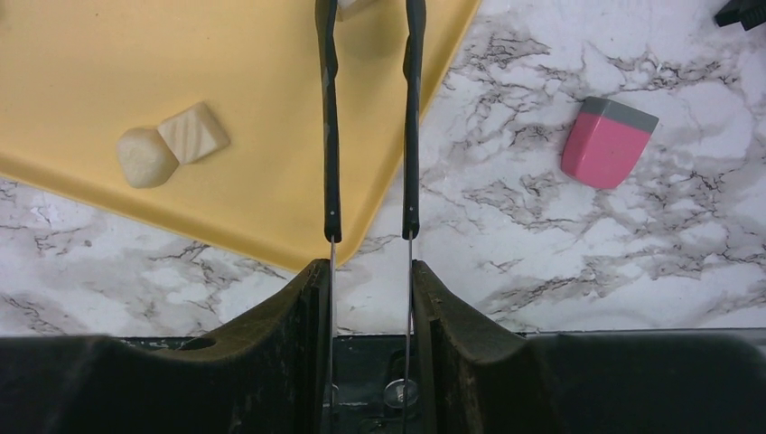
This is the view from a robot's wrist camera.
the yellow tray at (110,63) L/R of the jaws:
left
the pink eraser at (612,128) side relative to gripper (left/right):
right
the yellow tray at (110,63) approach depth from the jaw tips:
0.110 metres
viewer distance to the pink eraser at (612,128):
0.237 metres
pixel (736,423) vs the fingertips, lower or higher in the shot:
lower
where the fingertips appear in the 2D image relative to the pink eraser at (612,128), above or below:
below
